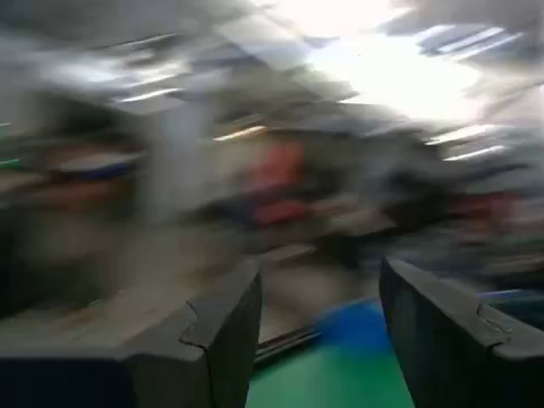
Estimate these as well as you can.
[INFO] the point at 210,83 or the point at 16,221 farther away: The point at 210,83
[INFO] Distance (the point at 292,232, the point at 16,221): 2.1 m
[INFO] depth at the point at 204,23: 3.2 m
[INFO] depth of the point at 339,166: 3.5 m
